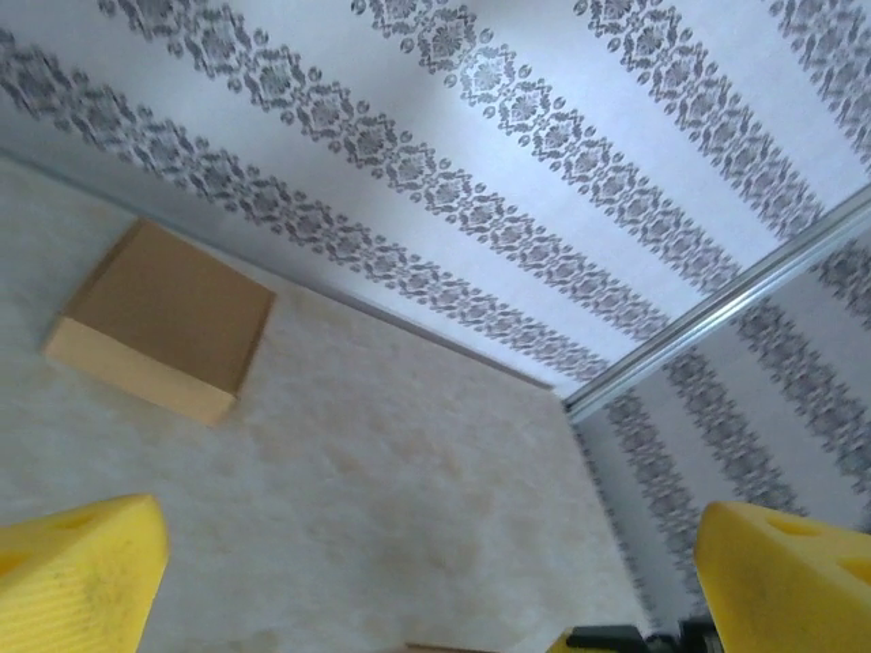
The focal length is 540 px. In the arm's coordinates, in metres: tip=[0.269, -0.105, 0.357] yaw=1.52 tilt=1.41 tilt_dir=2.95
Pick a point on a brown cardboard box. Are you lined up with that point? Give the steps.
Brown cardboard box: pixel (165, 323)
Spot straight below the gripper: below the picture
Error right in the picture ≈ -0.052 m
Error up in the picture ≈ 0.311 m
Picture right, in the arm's axes = (cos(yaw), sin(yaw)) = (cos(1.52), sin(1.52)) = (0.051, 0.999)
Picture up, in the arm's axes = (-sin(yaw), cos(yaw)) = (-0.999, 0.051)
Move = error right × picture right + error up × picture up = -0.052 × (0.051, 0.999) + 0.311 × (-0.999, 0.051) = (-0.313, -0.036) m
Goal = tip + move = (0.269, -0.105) + (-0.313, -0.036) = (-0.044, -0.141) m
Length of the move = √((-0.313)² + (-0.036)²) = 0.315 m
Lined up (within 0.02 m)? 0.315 ≥ 0.02, so no
